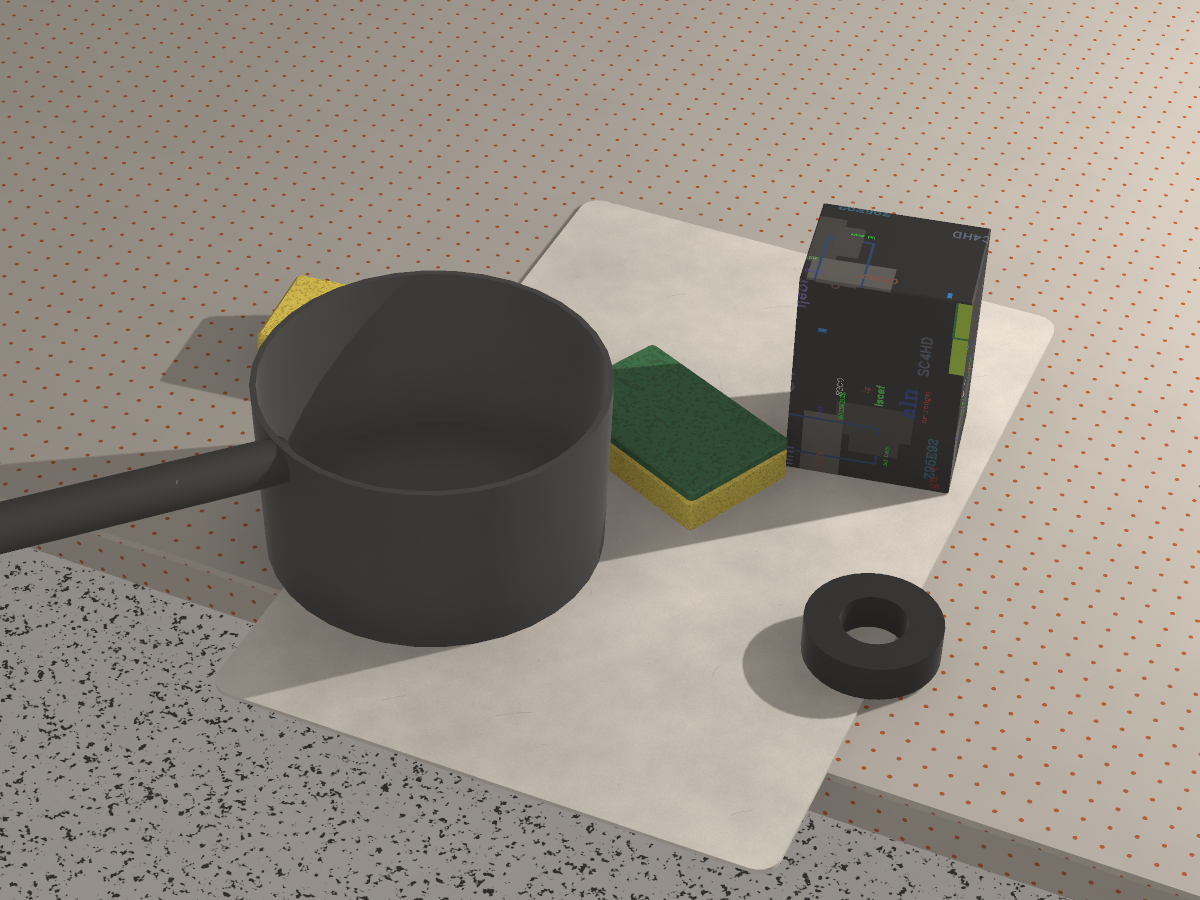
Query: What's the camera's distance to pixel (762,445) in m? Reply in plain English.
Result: The distance from the camera to pixel (762,445) is 1.39 meters.
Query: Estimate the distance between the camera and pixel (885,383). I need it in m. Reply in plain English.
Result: Judging by eye, pixel (885,383) is 1.37 meters from the camera.
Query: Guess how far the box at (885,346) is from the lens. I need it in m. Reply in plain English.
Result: The camera's distance to the box at (885,346) comes out to 1.35 meters.
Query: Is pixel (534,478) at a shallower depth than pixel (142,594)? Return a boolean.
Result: true
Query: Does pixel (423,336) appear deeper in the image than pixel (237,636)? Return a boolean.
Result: false
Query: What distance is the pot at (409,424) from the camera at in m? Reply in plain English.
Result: The camera is separated from the pot at (409,424) by 1.43 meters.
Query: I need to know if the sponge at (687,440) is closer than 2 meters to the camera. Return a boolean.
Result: true
